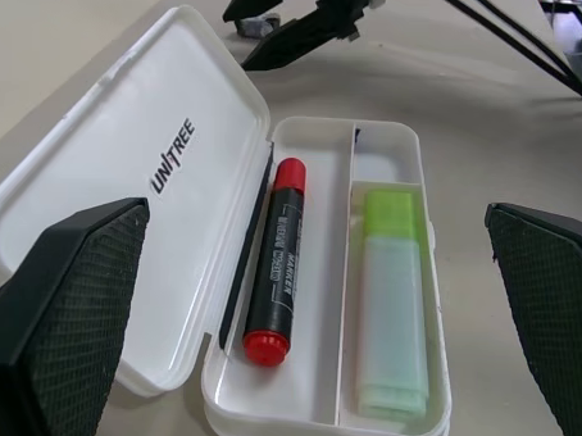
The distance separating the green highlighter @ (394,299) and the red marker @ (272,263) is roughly 2.0 in.
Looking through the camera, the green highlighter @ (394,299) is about 7.9 in away.
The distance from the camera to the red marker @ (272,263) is 8.3 in.
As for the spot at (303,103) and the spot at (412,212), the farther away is the spot at (303,103).
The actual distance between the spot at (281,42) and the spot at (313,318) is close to 8.8 in.
